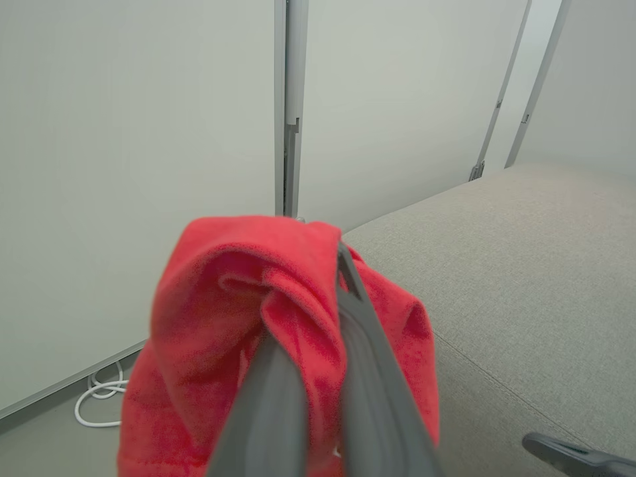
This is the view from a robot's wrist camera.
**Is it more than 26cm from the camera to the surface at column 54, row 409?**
Yes.

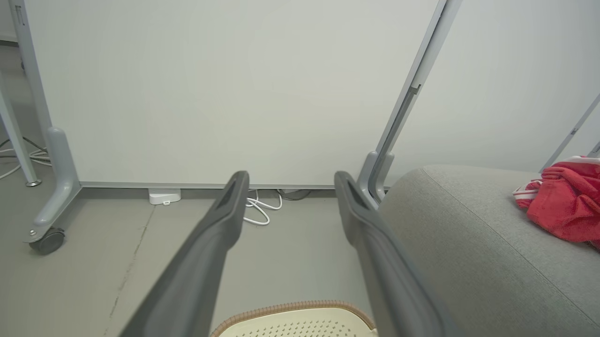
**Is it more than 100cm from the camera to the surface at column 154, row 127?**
No.

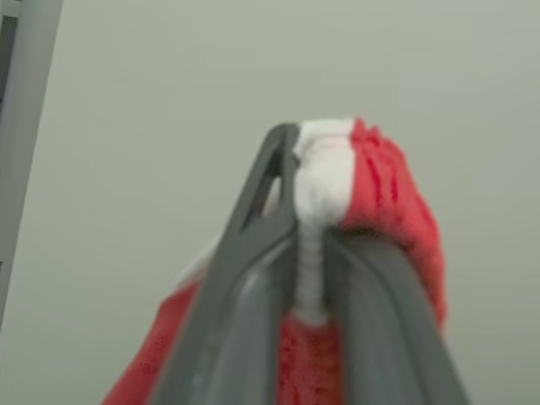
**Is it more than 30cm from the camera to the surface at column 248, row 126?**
Yes.

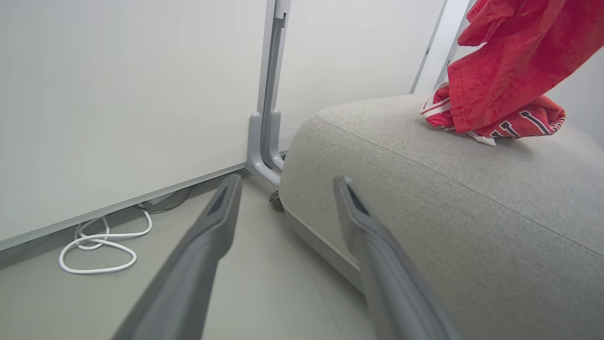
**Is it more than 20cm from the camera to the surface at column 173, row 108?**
Yes.

